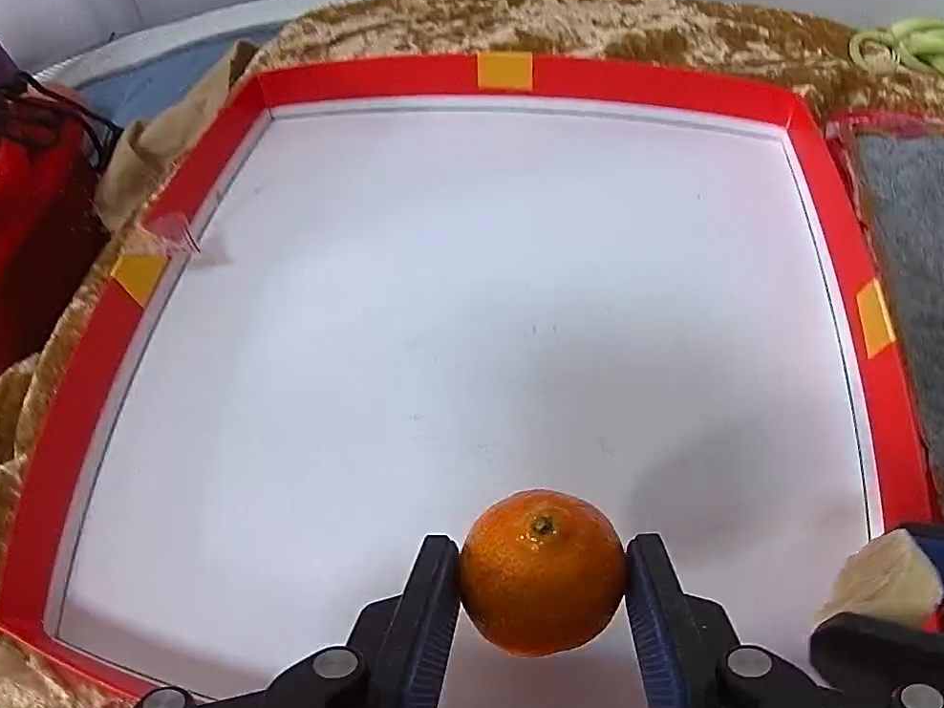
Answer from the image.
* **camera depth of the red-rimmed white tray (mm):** 233
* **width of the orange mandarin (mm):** 31
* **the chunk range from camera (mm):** 104
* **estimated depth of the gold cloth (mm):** 281
